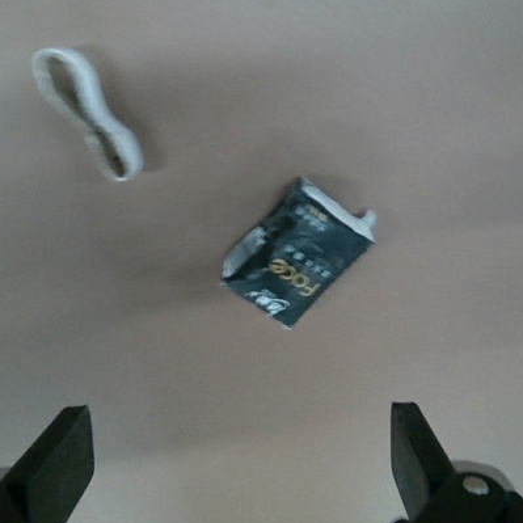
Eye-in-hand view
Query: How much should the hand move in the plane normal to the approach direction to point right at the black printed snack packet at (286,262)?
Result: 18mm to the right, 26mm up
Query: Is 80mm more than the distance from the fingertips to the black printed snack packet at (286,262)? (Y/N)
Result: N
